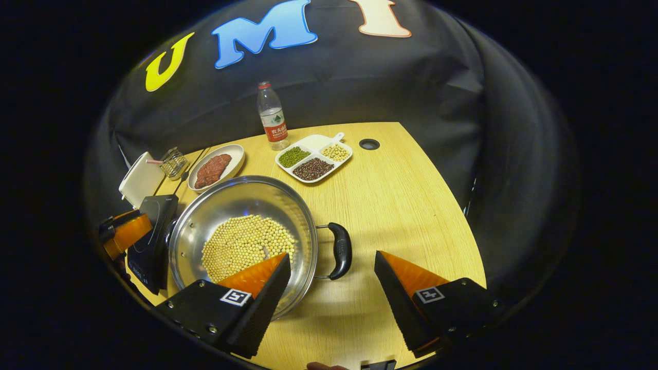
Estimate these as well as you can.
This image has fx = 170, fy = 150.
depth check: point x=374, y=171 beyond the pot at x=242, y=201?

yes

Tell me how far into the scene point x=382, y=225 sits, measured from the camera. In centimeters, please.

25 cm

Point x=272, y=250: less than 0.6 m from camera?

yes

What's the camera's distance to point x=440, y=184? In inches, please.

11 in

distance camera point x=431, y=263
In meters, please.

0.19 m

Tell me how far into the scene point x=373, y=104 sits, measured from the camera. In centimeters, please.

45 cm

